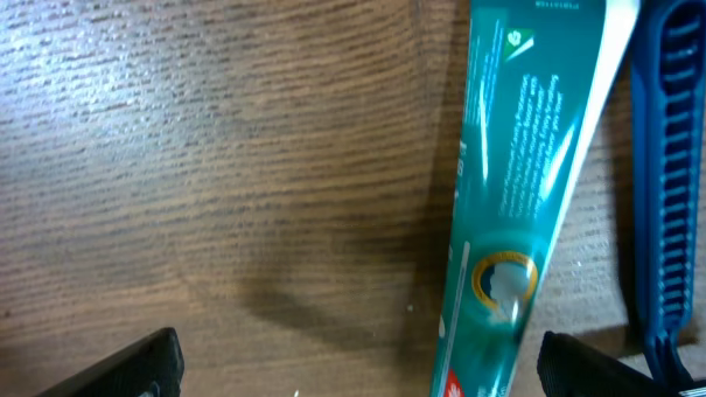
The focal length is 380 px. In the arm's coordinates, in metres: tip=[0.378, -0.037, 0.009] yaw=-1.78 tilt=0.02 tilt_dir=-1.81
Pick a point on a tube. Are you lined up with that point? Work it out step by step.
Tube: at (549, 44)
Spot straight below the gripper: (368, 302)
Error right in the image ≈ 0.034 m
Error up in the image ≈ 0.070 m
Image right, in the arm's axes = (cos(yaw), sin(yaw)) = (cos(-1.78), sin(-1.78)) = (-0.208, -0.978)
Image up, in the arm's axes = (-sin(yaw), cos(yaw)) = (0.978, -0.208)
Move = error right * image right + error up * image up = 0.034 * (-0.208, -0.978) + 0.070 * (0.978, -0.208) = (0.061, -0.048) m
Goal = tip + move = (0.378, -0.037) + (0.061, -0.048) = (0.439, -0.085) m
Length of the move = sqrt(0.061^2 + (-0.048)^2) = 0.078 m
Lined up (within 0.02 m)? 0.078 >= 0.02, so no
